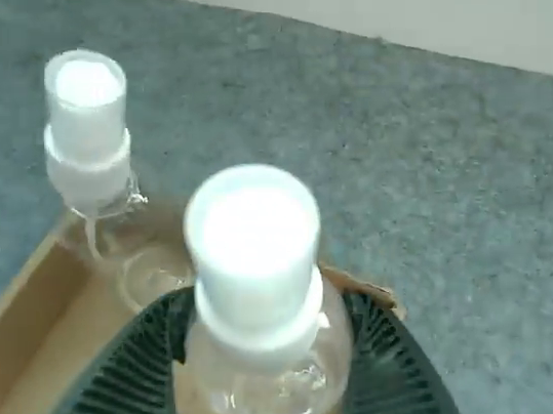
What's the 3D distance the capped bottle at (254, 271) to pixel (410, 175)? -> About 8.3 in.
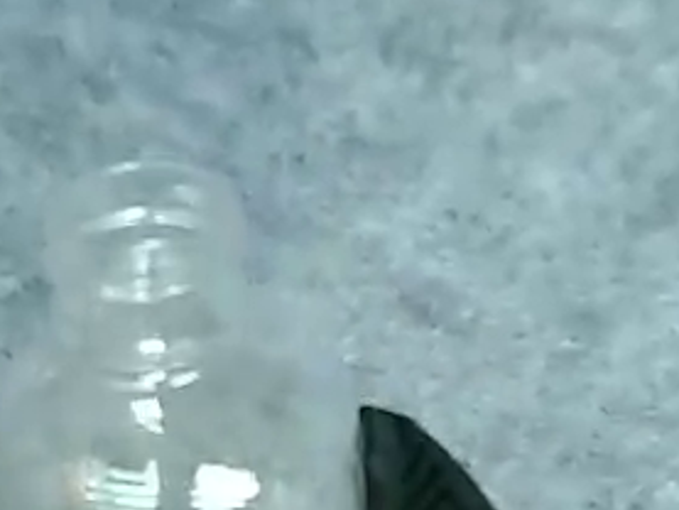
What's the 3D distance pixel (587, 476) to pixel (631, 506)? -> About 0.3 in.
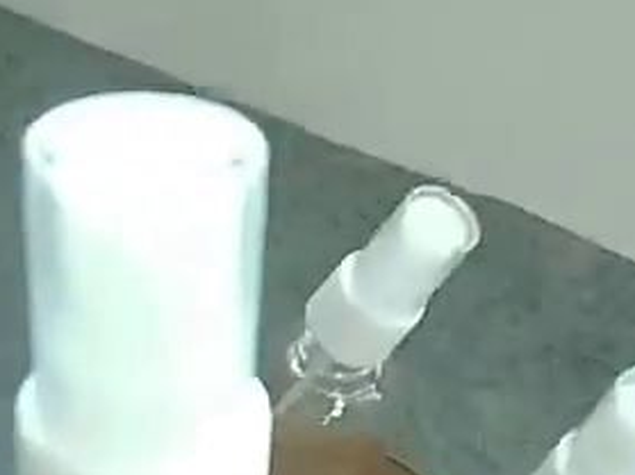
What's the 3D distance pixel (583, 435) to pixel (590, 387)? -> About 7.5 in.
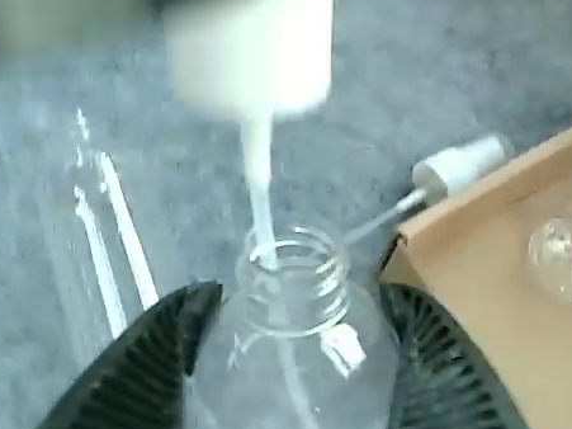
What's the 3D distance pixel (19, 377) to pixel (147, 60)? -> About 5.7 in.
